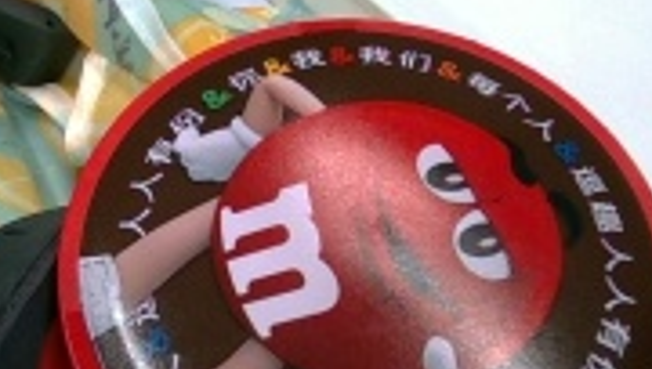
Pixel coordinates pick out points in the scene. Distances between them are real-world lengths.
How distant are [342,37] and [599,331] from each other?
0.160 ft

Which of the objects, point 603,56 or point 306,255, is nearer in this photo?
point 306,255

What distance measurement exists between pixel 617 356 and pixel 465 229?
2.1 centimetres

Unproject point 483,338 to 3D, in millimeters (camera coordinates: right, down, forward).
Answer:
(17, 16, 84)

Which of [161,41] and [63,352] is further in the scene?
[161,41]

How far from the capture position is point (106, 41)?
18.6 cm

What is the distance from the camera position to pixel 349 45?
0.104 metres

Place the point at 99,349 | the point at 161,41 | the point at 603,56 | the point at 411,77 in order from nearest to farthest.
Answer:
1. the point at 99,349
2. the point at 411,77
3. the point at 161,41
4. the point at 603,56

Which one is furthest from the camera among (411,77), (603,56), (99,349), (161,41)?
(603,56)

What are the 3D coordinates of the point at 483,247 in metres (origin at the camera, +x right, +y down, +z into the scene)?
(0.018, 0.007, 0.090)

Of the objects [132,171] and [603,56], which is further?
[603,56]

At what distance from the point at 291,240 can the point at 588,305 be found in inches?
1.31

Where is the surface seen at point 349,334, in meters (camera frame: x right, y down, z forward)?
(0.002, 0.016, 0.082)

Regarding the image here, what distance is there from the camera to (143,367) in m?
0.079

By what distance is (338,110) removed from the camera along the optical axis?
98 mm

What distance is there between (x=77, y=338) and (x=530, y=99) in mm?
62

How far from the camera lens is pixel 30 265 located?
0.084 meters

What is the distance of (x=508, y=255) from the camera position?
0.090 meters

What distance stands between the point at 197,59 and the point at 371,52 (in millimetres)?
22

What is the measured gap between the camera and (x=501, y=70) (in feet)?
0.342

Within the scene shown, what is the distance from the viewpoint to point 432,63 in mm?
104

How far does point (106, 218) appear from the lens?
87 mm

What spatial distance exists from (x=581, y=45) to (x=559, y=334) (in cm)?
18.3
